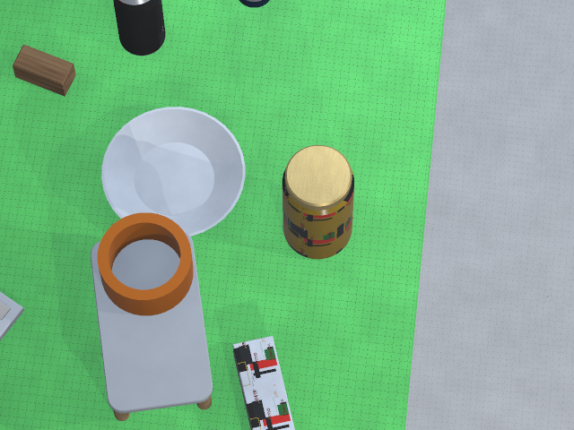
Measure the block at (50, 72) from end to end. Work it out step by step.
Physical size ≈ 6.7 cm
Opposite edges: (16, 59), (72, 81)
Size in the image = √((72 - 16)² + (81 - 59)²) = 60 px
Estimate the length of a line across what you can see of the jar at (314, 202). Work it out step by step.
Physical size ≈ 7.4 cm
Opposite edges: (282, 202), (352, 202)
Size in the image = 352 - 282 = 70 px
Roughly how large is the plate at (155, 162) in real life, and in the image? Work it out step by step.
Physical size ≈ 15.8 cm
Opposite edges: (106, 150), (243, 185)
Size in the image = √((243 - 106)² + (185 - 150)²) = 141 px
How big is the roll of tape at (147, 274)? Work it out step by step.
Physical size ≈ 10.9 cm
Opposite edges: (137, 213), (154, 315)
Size in the image = √((154 - 137)² + (315 - 213)²) = 103 px
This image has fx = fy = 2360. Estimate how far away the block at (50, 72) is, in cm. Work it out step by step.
Depth = focal length × physical size / size in the image = 2360 × 6.7 / 60 = 263.5 cm
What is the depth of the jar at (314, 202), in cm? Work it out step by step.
Depth = focal length × physical size / size in the image = 2360 × 7.4 / 70 = 249.5 cm
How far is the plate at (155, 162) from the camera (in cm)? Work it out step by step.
Depth = focal length × physical size / size in the image = 2360 × 15.8 / 141 = 264.5 cm
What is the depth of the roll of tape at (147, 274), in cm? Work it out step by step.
Depth = focal length × physical size / size in the image = 2360 × 10.9 / 103 = 249.7 cm
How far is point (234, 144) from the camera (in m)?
2.629
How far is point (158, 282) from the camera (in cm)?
252.0
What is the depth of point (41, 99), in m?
2.677
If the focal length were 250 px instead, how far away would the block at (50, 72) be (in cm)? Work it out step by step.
Depth = focal length × physical size / size in the image = 250 × 6.7 / 60 = 27.9 cm
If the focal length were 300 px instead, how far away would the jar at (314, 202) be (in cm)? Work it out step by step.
Depth = focal length × physical size / size in the image = 300 × 7.4 / 70 = 31.7 cm
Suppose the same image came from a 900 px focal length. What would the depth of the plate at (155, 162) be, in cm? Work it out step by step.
Depth = focal length × physical size / size in the image = 900 × 15.8 / 141 = 100.9 cm
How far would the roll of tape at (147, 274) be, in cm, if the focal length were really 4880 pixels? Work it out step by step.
Depth = focal length × physical size / size in the image = 4880 × 10.9 / 103 = 516.4 cm
